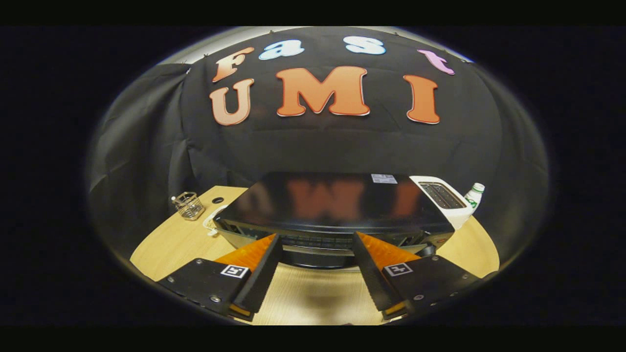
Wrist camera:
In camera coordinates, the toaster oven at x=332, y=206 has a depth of 0.279 meters.
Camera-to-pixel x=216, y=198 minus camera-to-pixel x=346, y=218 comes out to 0.474 meters.
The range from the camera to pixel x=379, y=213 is 0.252 meters.
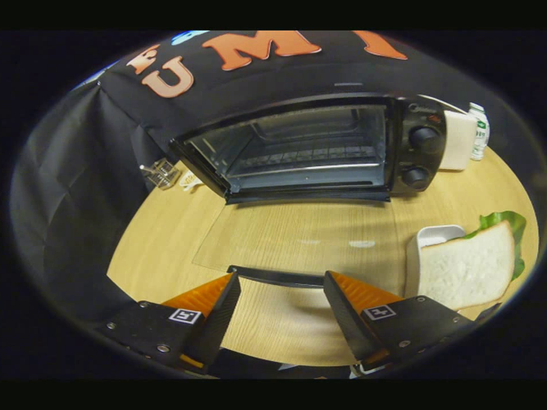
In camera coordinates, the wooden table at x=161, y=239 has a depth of 0.479 meters.
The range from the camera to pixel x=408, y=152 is 0.174 meters.
